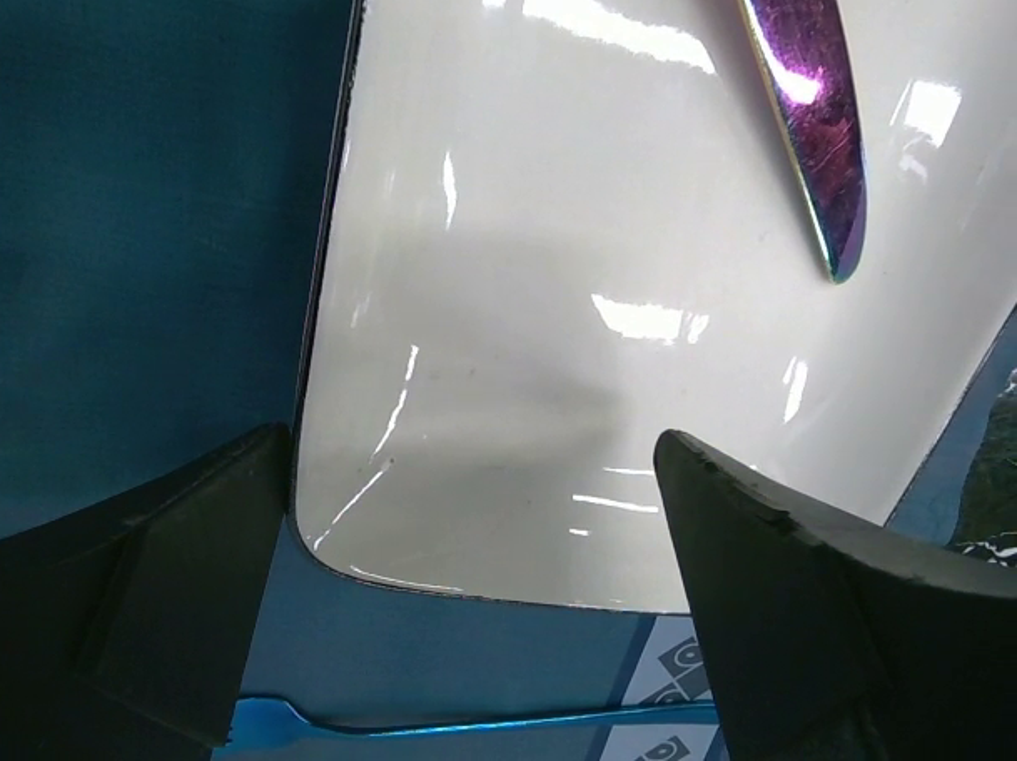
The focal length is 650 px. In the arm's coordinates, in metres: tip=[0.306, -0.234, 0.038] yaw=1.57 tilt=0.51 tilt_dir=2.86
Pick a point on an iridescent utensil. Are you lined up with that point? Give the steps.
Iridescent utensil: pixel (789, 2)
Going straight down, the gripper lands at: (471, 433)
Offset right in the picture ≈ 0.059 m
Offset up in the picture ≈ 0.094 m
Picture right, in the arm's axes = (cos(yaw), sin(yaw)) = (cos(1.57), sin(1.57)) = (0.001, 1.000)
Picture up, in the arm's axes = (-sin(yaw), cos(yaw)) = (-1.000, 0.001)
Move = offset right * picture right + offset up * picture up = 0.059 * (0.001, 1.000) + 0.094 * (-1.000, 0.001) = (-0.094, 0.059) m
Goal = tip + move = (0.306, -0.234) + (-0.094, 0.059) = (0.212, -0.175) m
Distance to move = sqrt((-0.094)^2 + 0.059^2) = 0.111 m
Lined up (within 0.02 m)? 0.111 >= 0.02, so no
